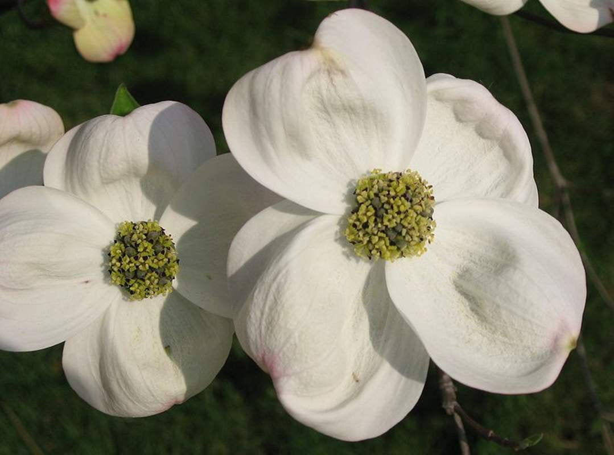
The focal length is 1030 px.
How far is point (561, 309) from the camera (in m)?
0.18
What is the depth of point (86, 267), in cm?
19.7
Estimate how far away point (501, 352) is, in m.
0.18
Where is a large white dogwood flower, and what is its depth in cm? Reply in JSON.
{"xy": [400, 215], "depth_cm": 19.1}
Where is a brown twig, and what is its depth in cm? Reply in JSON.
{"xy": [486, 430], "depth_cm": 19.6}
